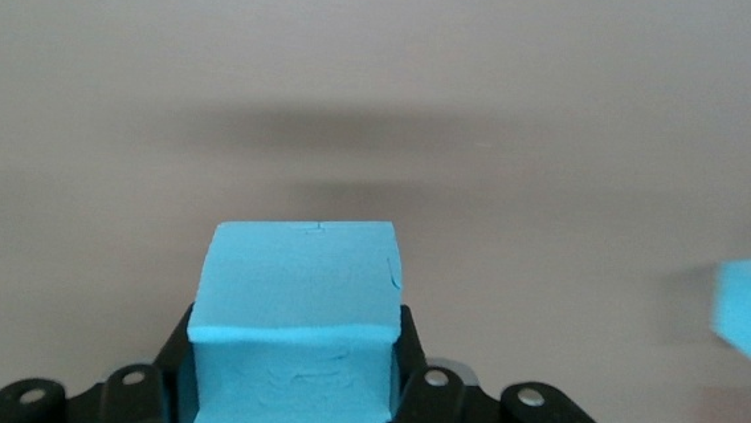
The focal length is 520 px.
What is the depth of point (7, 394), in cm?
10.5
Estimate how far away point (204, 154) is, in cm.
35.5
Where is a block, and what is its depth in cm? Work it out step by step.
Position in the image: (296, 320)
Edge pixels: (190, 336), (398, 336)
Apparent size = 398 - 190 = 208 px
Real size ~ 5.4 cm
Depth = focal length * real size / apparent size = 520 * 5.4 / 208 = 13.5 cm
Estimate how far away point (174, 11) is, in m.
0.332
